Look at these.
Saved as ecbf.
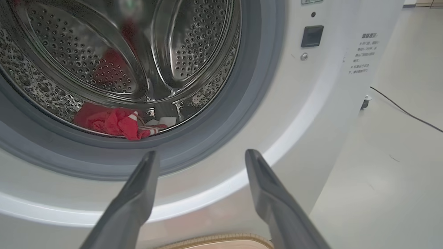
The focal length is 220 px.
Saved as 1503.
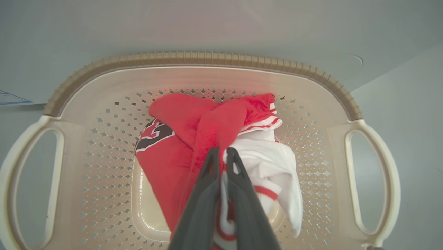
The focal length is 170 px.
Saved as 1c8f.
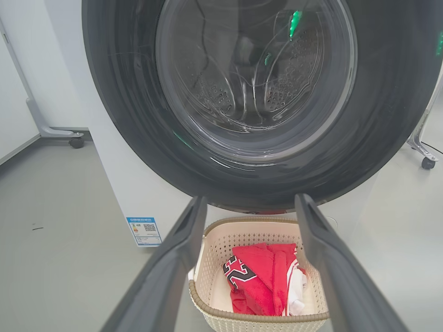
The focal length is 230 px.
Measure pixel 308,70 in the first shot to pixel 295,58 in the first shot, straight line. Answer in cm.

Roughly 2.2 centimetres.

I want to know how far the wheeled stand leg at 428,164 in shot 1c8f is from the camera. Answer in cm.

Around 92.1 centimetres.

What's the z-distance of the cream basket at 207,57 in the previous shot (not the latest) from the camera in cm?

Depth: 13.4 centimetres.

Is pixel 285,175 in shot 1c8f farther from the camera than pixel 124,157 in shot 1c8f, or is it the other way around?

Pixel 124,157 in shot 1c8f sits farther back.

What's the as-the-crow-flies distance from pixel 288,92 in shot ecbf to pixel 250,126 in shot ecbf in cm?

It comes to 5.5 centimetres.

